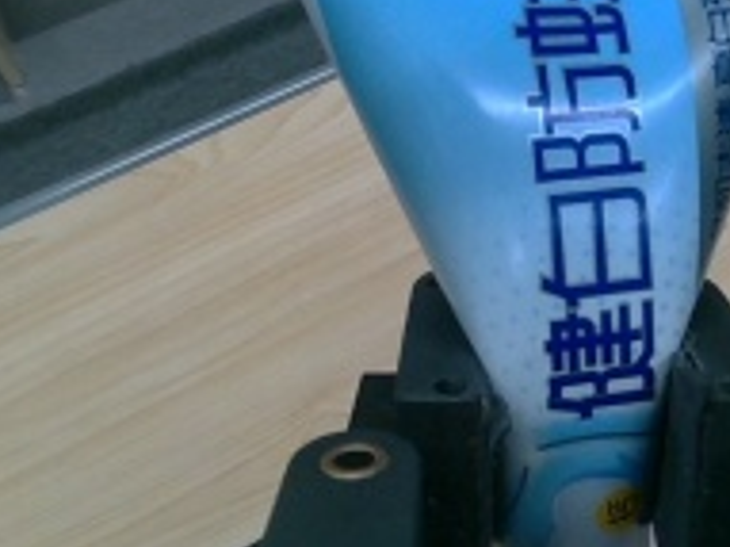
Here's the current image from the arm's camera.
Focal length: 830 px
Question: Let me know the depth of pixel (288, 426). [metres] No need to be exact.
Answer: approximately 0.33 metres

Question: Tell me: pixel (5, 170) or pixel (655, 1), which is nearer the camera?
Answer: pixel (655, 1)

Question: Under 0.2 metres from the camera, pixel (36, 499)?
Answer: no

